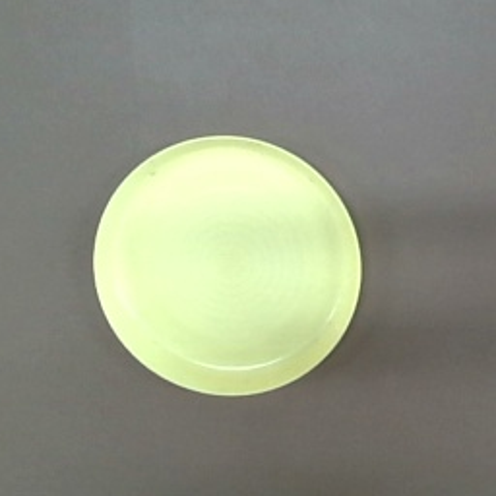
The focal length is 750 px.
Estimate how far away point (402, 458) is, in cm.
56.7
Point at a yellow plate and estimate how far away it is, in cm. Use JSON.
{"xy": [227, 243], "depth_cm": 53.1}
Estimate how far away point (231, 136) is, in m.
0.51
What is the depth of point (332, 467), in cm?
56.9
